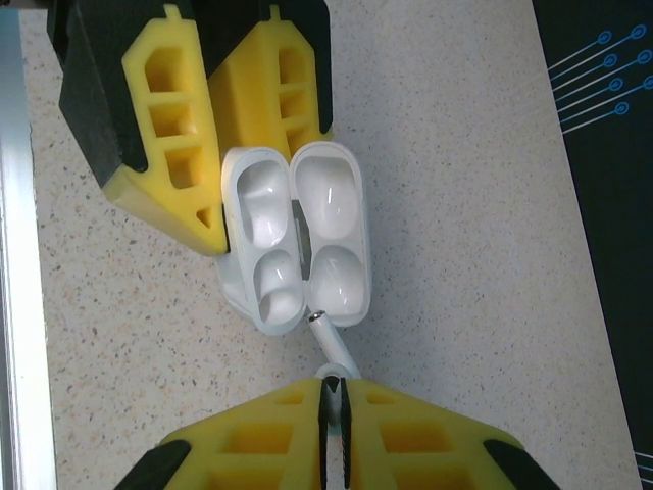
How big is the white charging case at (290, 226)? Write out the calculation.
Real size ≈ 5.2 cm
Endpoints: (285, 162), (298, 322)
Apparent size = √((298 - 285)² + (322 - 162)²) = 161 px
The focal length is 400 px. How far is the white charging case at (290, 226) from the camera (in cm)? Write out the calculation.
Distance from the camera = focal length · real size / apparent size = 400 · 5.2 / 161 = 12.9 cm
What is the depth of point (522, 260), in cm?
54.3
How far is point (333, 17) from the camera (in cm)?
45.9
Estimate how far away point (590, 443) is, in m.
0.55
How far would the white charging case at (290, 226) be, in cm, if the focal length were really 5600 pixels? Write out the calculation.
Distance from the camera = focal length · real size / apparent size = 5600 · 5.2 / 161 = 180.9 cm
